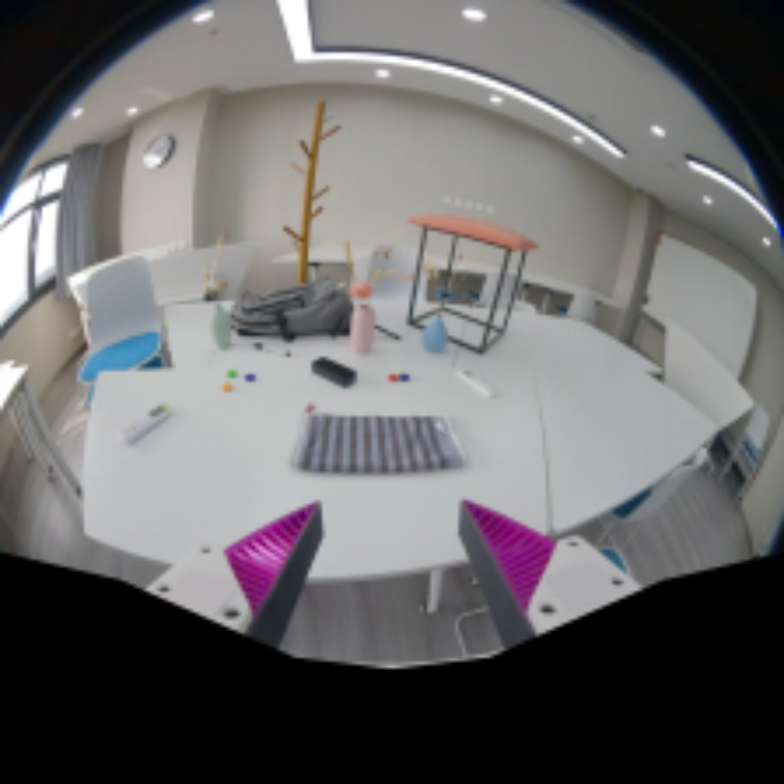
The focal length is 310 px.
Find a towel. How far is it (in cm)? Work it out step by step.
Position in the image: (372, 442)
Edges: (299, 444), (456, 444)
Size in the image = 456 - 299 = 157 px
Real size ≈ 34.9 cm
Distance from the camera = focal length × real size / size in the image = 310 × 34.9 / 157 = 68.9 cm
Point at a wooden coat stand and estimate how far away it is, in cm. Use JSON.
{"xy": [313, 183], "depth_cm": 121.8}
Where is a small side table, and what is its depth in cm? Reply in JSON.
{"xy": [474, 229], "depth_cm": 88.5}
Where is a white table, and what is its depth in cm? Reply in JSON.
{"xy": [596, 421], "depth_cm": 84.3}
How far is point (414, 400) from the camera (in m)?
0.816
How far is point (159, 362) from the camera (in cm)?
94.7
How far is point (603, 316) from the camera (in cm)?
384.3
